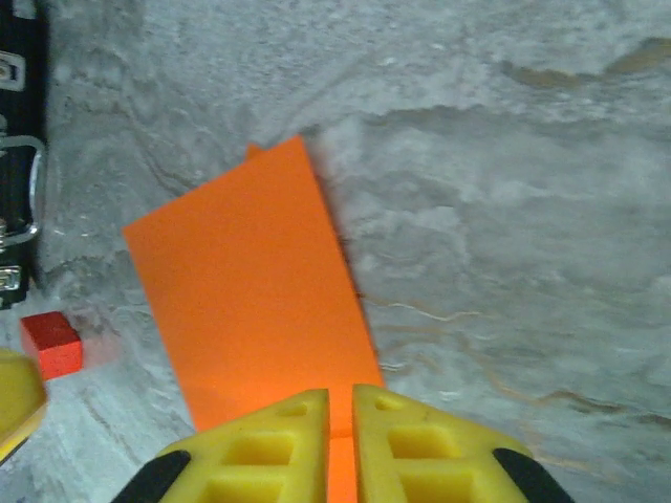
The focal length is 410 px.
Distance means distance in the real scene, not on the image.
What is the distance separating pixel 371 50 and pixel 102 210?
0.23m

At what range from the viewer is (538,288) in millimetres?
95

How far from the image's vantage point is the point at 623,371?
0.09 metres

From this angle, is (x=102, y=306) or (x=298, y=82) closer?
(x=298, y=82)

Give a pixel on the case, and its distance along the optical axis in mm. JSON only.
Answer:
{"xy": [16, 157], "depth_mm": 330}

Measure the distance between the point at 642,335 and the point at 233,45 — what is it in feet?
0.53

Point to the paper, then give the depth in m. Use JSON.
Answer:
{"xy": [253, 284], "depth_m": 0.158}

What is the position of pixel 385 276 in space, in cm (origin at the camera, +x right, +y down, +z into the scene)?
(1.5, 0.7, 12.4)

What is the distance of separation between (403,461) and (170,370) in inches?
7.97

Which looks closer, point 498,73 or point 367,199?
point 498,73

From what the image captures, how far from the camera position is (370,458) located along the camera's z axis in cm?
6.3

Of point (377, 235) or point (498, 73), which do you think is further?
point (377, 235)

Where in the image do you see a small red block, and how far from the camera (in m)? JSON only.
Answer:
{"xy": [51, 344], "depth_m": 0.325}

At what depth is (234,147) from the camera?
0.548 feet

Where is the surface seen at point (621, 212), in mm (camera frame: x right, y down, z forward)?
(58, -8, 83)

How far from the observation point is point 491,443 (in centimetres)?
6.5

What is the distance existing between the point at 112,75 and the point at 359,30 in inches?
7.29

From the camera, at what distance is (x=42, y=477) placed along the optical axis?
0.51 metres

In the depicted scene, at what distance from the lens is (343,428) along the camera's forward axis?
0.458 ft

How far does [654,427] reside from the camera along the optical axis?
83mm
